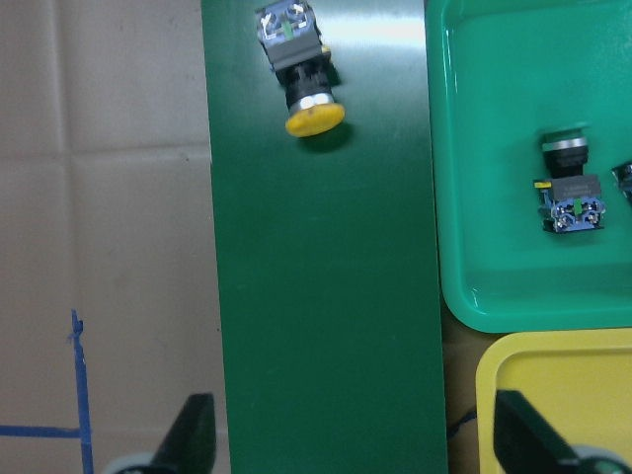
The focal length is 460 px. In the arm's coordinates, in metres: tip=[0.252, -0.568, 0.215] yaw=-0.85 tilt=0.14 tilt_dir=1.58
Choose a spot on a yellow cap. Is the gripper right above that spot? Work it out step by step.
Yellow cap: pixel (312, 120)
Where the gripper would land: (360, 324)
Offset right in the image ≈ -0.027 m
Offset up in the image ≈ 0.130 m
Image right, in the arm's axes = (cos(yaw), sin(yaw)) = (cos(-0.85), sin(-0.85)) = (0.660, -0.751)
Image up, in the arm's axes = (-sin(yaw), cos(yaw)) = (0.751, 0.660)
Move = offset right × image right + offset up × image up = -0.027 × (0.660, -0.751) + 0.130 × (0.751, 0.660) = (0.080, 0.106) m
Target = tip + move = (0.252, -0.568) + (0.080, 0.106) = (0.332, -0.462) m
Length of the move = √(0.080² + 0.106²) = 0.133 m
Lined up (within 0.02 m)? 0.133 ≥ 0.02, so no
